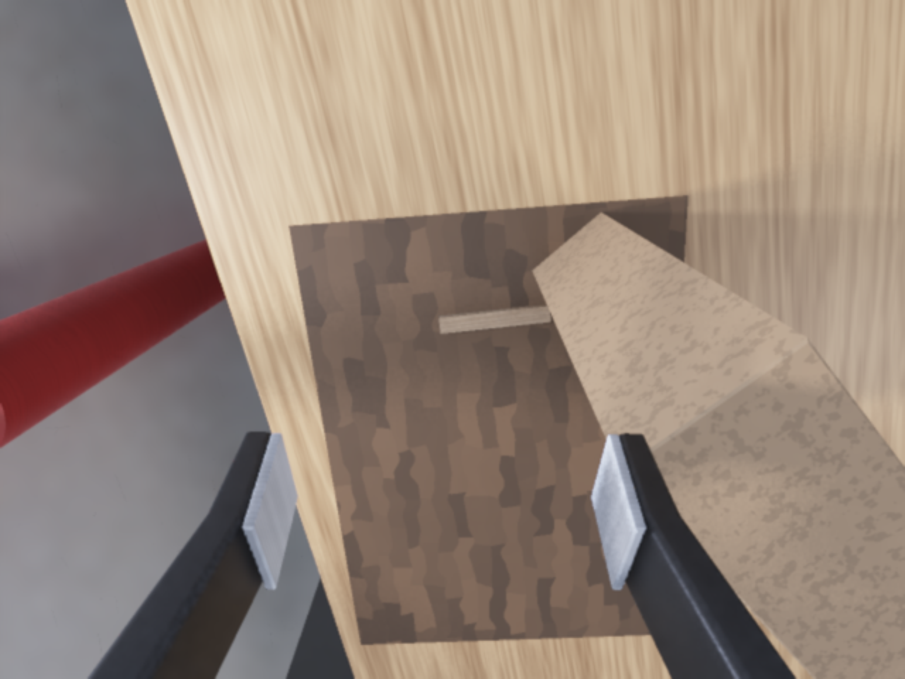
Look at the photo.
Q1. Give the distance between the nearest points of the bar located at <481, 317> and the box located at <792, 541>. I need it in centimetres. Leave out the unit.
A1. 0.7

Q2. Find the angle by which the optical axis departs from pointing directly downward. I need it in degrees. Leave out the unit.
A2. 20

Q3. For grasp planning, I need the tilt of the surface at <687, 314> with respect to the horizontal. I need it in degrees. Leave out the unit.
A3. 90

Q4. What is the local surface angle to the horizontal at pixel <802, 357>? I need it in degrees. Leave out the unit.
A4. 1

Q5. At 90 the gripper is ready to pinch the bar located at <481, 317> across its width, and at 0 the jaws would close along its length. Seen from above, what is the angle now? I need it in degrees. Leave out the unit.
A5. 7

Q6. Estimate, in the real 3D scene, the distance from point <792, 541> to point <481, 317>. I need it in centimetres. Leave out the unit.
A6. 26.0

